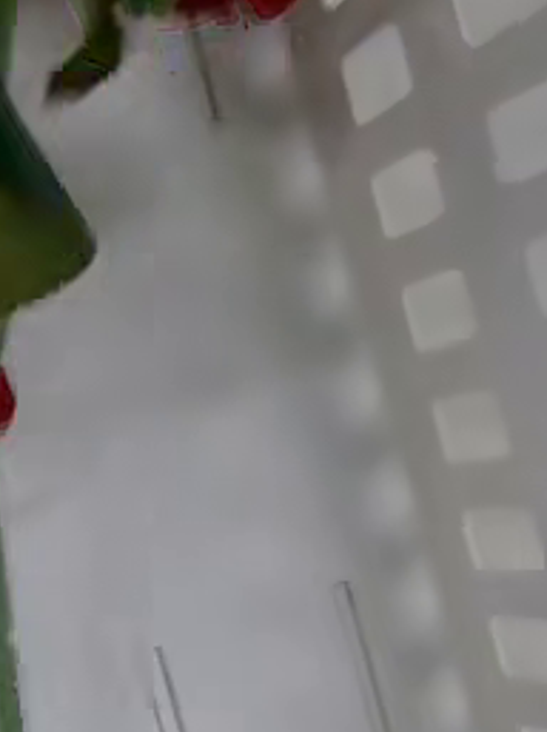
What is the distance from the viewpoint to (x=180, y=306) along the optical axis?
0.810 ft

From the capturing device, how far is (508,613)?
245 millimetres

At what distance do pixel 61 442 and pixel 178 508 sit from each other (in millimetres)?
29

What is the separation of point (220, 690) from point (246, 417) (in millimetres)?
60

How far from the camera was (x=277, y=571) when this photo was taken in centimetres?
24.7

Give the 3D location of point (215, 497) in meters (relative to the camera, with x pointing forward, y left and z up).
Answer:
(0.244, 0.013, -0.029)

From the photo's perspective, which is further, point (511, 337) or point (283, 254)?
point (283, 254)

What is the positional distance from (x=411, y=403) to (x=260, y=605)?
5.5cm

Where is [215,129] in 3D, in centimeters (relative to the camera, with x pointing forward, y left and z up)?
(25.5, 1.3, 5.1)

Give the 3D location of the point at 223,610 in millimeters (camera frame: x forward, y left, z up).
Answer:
(241, 11, -53)

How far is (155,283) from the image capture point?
0.24 meters

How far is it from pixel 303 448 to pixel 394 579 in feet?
0.12

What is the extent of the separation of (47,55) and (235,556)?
0.376 ft

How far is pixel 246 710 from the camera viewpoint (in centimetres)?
24.0

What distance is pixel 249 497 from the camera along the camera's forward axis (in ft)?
0.81

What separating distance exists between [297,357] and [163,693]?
0.261 ft

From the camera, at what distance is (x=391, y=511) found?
258 mm

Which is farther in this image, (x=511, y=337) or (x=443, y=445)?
(x=443, y=445)

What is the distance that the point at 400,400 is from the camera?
25.8 centimetres

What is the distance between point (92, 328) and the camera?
239 mm

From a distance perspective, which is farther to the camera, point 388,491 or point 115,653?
point 388,491
